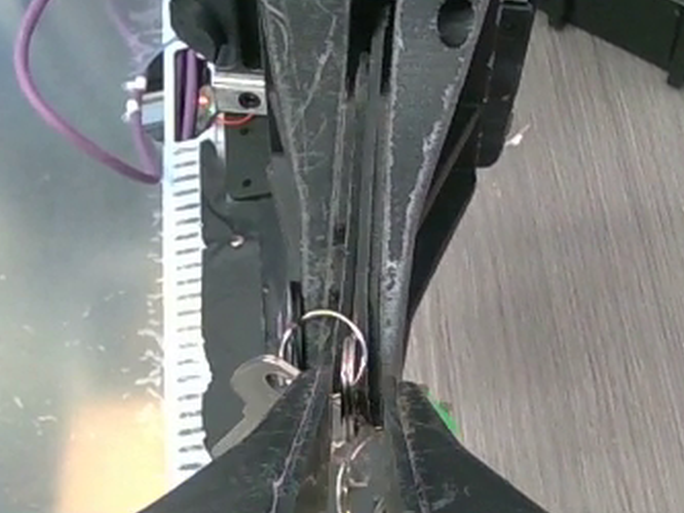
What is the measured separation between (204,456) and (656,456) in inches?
10.27

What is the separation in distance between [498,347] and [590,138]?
14.9 centimetres

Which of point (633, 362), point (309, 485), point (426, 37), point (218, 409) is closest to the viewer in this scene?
point (309, 485)

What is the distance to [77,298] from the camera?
0.54 meters

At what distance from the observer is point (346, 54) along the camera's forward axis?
0.15 metres

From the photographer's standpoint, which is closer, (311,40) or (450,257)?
(311,40)

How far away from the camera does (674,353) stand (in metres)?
0.45

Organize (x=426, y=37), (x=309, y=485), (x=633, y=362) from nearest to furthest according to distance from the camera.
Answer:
(x=309, y=485) → (x=426, y=37) → (x=633, y=362)

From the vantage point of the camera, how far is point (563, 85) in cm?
52.7

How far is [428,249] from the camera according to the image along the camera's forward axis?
0.623 ft

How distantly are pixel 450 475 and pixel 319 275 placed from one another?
0.231 feet

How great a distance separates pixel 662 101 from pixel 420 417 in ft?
1.48

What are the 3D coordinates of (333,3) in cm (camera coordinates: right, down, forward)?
(-0.1, -4.7, 15.3)

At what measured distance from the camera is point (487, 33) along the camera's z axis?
6.72 inches

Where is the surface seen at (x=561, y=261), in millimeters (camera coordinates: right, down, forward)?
(133, 3, 482)

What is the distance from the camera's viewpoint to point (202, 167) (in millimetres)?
559

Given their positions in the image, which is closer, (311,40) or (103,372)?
(311,40)

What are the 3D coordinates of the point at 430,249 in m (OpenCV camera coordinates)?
(0.021, -0.002, 0.190)

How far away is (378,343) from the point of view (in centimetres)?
15.8

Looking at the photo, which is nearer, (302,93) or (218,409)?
(302,93)

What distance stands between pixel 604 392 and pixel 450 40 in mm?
340

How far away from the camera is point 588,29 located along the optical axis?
0.54 metres

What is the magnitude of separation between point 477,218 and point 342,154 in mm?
358
